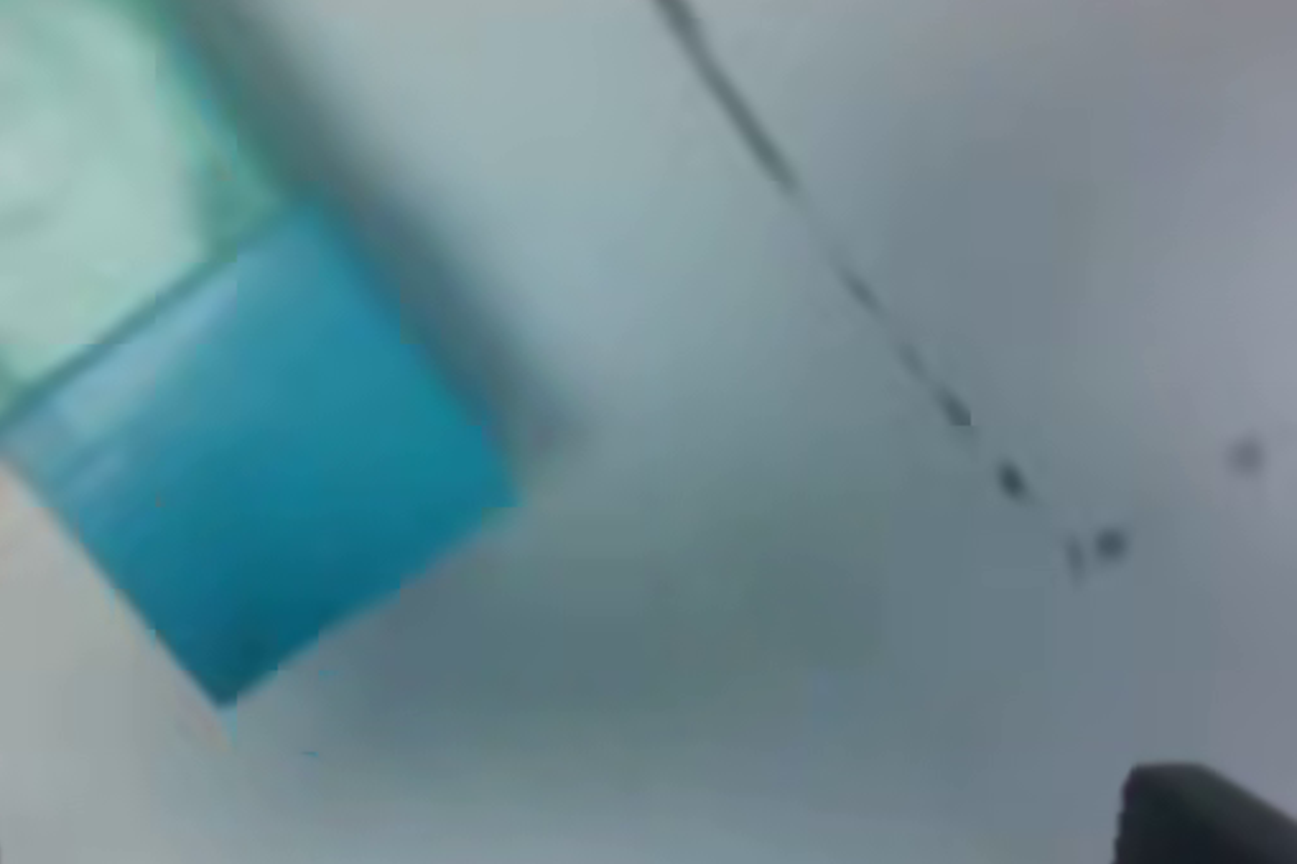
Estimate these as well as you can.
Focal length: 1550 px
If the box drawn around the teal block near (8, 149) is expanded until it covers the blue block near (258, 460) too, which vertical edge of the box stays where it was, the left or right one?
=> left
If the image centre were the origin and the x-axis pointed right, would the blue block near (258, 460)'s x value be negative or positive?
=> negative
